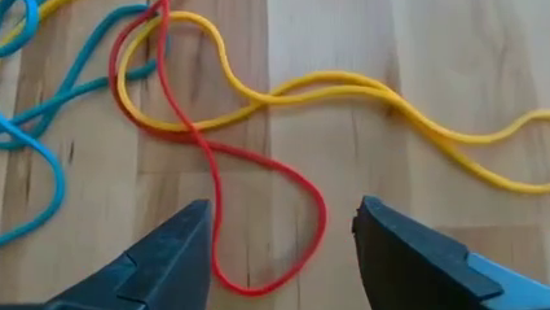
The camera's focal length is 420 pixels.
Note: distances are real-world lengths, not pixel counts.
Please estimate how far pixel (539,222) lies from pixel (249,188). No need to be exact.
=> Approximately 9 cm
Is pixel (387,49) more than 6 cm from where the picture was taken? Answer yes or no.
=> Yes
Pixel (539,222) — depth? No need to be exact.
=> Approximately 13 cm
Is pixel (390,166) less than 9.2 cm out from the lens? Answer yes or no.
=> No
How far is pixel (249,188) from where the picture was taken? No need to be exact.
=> Approximately 13 cm
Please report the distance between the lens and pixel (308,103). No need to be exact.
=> Approximately 14 cm
